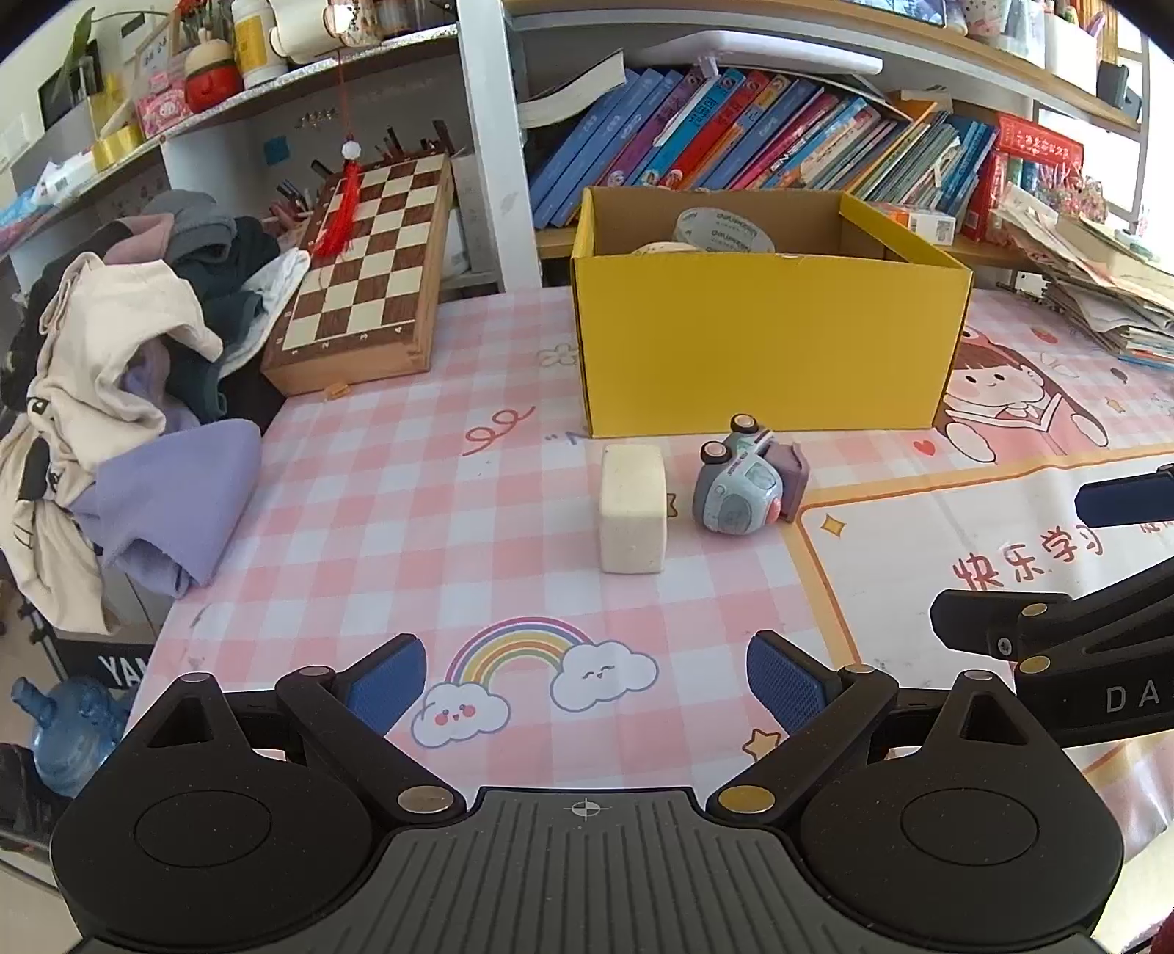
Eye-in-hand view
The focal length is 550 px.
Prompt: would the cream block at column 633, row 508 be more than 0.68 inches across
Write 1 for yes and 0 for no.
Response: 1

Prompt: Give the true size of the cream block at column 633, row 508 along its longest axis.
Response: About 2.5 inches.

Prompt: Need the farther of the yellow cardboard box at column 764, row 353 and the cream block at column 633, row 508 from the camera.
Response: The yellow cardboard box is further.

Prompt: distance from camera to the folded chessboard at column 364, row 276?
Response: Maybe 16.6 inches.

